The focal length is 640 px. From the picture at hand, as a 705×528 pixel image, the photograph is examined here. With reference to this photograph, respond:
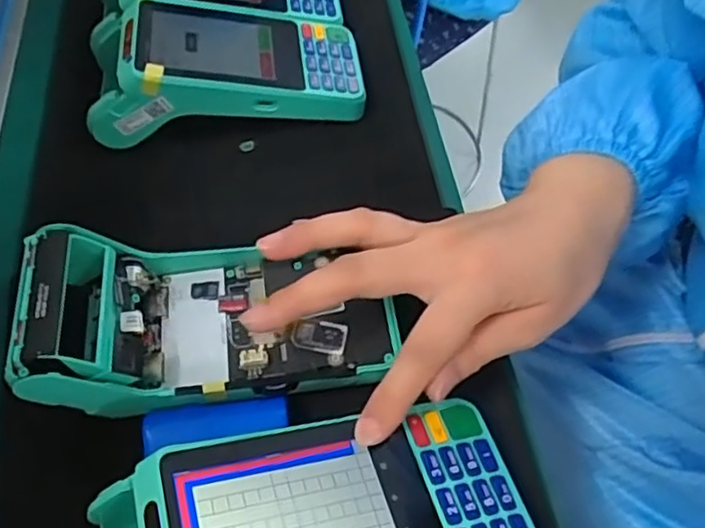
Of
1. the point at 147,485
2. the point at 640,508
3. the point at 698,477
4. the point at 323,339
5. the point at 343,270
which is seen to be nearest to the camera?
the point at 147,485

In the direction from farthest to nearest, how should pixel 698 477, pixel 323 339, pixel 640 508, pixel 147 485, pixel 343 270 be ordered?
pixel 640 508 > pixel 698 477 > pixel 323 339 > pixel 343 270 > pixel 147 485

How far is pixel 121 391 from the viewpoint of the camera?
0.898 feet

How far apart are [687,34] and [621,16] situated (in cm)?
6.5

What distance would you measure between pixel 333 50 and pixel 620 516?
34.2 centimetres

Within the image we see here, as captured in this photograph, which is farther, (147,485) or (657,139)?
(657,139)

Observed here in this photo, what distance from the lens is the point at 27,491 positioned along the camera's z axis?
11.77 inches

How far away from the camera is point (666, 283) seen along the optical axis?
1.358 feet

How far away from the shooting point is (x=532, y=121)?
1.177ft

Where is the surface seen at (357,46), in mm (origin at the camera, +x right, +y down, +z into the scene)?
(3, -144, 428)

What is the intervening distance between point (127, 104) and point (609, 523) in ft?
1.287

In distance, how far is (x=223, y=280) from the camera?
1.082ft

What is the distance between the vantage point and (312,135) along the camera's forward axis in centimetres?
40.9

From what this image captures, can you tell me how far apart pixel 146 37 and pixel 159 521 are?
27.6 centimetres

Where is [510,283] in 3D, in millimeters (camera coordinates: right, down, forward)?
(63, 8, 265)

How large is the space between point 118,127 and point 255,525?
0.842 ft

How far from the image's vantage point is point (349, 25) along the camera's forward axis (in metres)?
0.447

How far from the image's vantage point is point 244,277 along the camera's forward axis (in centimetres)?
32.9

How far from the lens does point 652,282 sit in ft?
1.373

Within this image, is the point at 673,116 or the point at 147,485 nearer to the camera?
the point at 147,485

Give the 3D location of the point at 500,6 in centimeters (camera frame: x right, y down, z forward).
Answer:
(18.7, -32.8, 84.4)

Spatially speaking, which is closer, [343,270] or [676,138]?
[343,270]

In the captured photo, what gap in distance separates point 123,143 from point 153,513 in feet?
0.809
